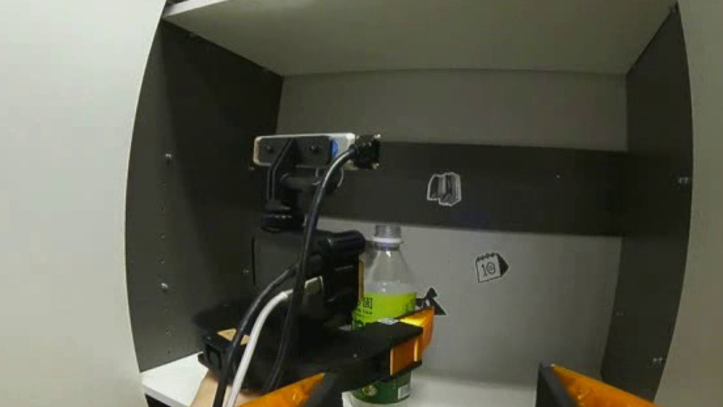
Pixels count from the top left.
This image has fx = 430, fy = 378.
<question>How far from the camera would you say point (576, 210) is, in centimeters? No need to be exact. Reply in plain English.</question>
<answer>In this image, the depth of point (576, 210) is roughly 44 cm.</answer>
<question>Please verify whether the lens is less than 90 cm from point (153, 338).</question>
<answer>Yes</answer>
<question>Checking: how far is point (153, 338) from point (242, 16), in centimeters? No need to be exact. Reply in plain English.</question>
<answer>The estimated distance from point (242, 16) to point (153, 338) is 40 cm.</answer>
